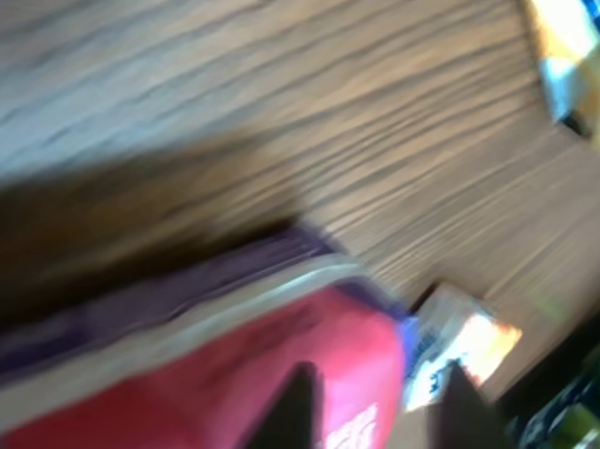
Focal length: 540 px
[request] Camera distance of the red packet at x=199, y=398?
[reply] 106 mm or so.
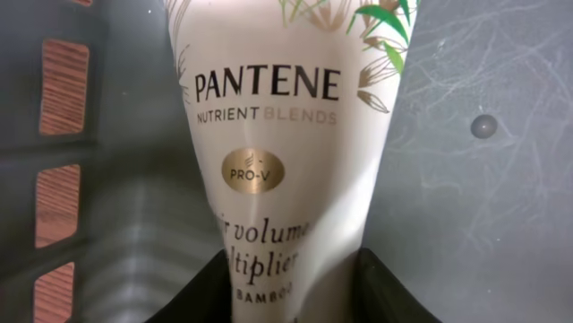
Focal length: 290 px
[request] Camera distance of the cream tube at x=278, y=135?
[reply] 63 mm or so.
